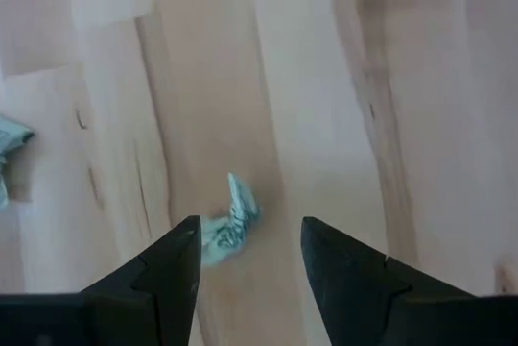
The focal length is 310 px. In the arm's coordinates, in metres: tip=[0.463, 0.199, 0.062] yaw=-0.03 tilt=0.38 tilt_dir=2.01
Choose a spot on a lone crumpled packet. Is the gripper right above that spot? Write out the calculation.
Lone crumpled packet: at (236, 213)
Going straight down, the gripper lands at: (260, 216)
Error right in the image ≈ -0.010 m
Error up in the image ≈ 0.003 m
Image right, in the arm's axes = (cos(yaw), sin(yaw)) = (cos(-0.03), sin(-0.03)) = (1.000, -0.030)
Image up, in the arm's axes = (-sin(yaw), cos(yaw)) = (0.030, 1.000)
Move = error right * image right + error up * image up = -0.010 * (1.000, -0.030) + 0.003 * (0.030, 1.000) = (-0.010, 0.003) m
Target = tip + move = (0.463, 0.199) + (-0.010, 0.003) = (0.453, 0.202) m
Length of the move = sqrt((-0.010)^2 + 0.003^2) = 0.010 m
Lined up (within 0.02 m)? 0.010 < 0.02, so yes
